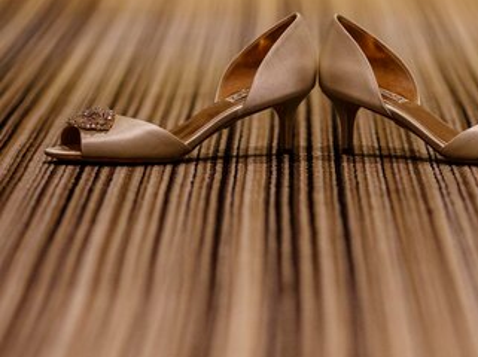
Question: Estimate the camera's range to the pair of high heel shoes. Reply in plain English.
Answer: By my estimate, the pair of high heel shoes is 1.46m from the camera.

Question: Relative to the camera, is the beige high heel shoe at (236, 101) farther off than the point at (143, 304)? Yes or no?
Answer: Yes.

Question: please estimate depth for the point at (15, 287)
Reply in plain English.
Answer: The distance between the lens and the point at (15, 287) is 1.26m.

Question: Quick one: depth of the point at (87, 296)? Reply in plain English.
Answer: From where the picture was taken, the point at (87, 296) is about 1.25m away.

